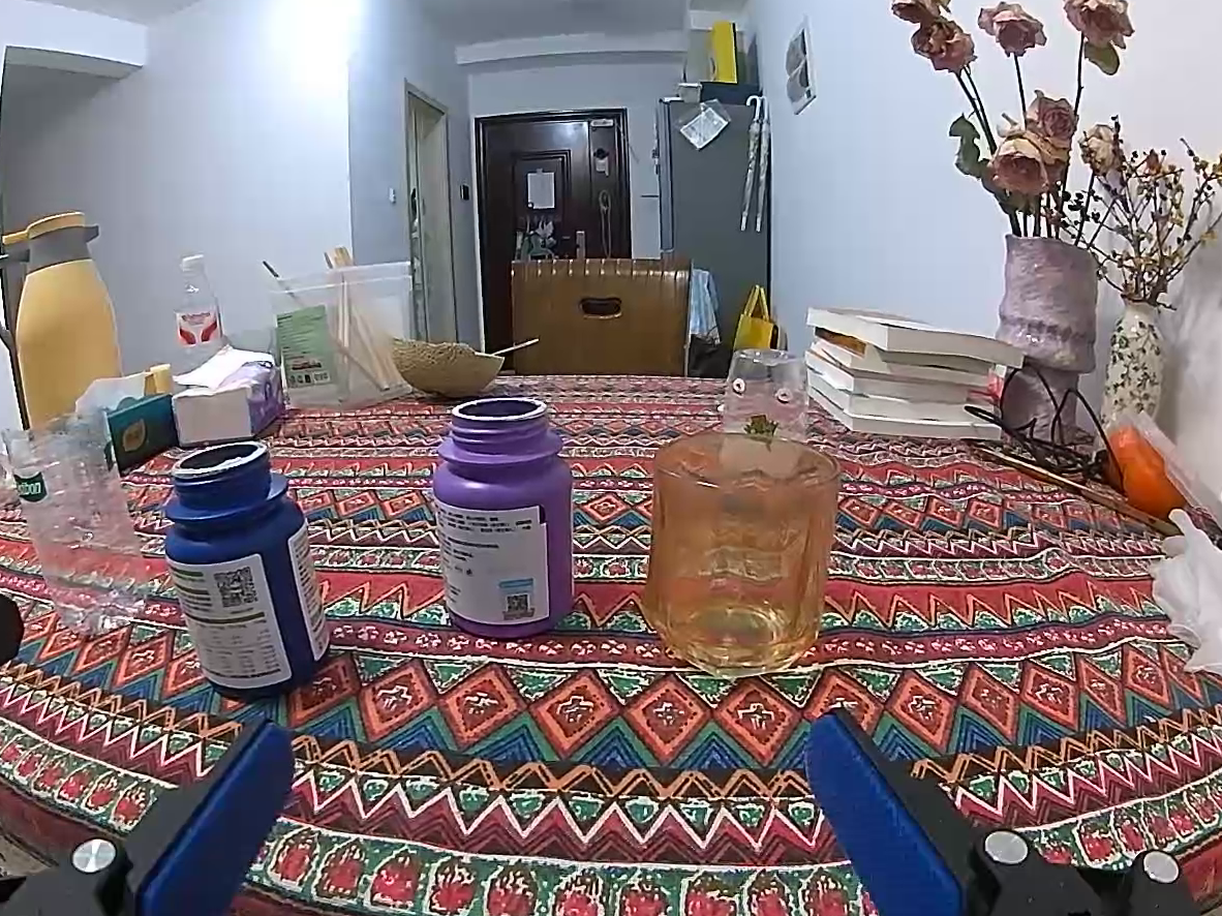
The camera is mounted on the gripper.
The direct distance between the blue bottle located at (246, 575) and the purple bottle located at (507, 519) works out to 4.2 inches.
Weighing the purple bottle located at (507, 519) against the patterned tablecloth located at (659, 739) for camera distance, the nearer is the patterned tablecloth.
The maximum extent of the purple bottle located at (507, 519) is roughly 4.4 inches.
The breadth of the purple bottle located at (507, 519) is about 2.3 inches.
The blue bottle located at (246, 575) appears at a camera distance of 8.8 inches.
